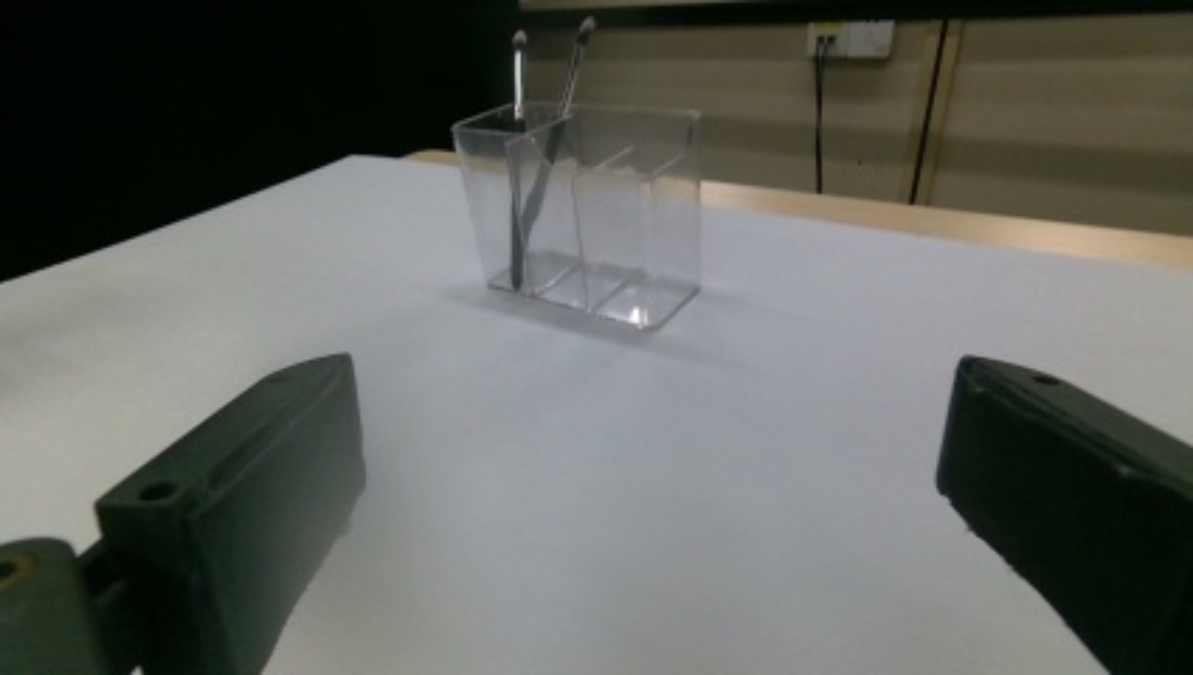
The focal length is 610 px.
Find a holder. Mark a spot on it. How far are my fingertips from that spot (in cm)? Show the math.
Where the fingertips would meet: pixel (643, 371), depth ≈ 11.2 cm
Holder: pixel (586, 212), depth ≈ 30.6 cm
Ahead = object depth − fingertip depth = 30.6 − 11.2 = 19.4 cm
Right of the fingertips ≈ -1.3 cm
Down from the fingertips ≈ -6.8 cm
Distance = √(ahead² + right² + down²) = √(19.4² + (-1.3)² + (-6.8)²) = 20.6 cm
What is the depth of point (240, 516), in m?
0.06
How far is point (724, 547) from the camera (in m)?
0.21
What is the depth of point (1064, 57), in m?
1.14
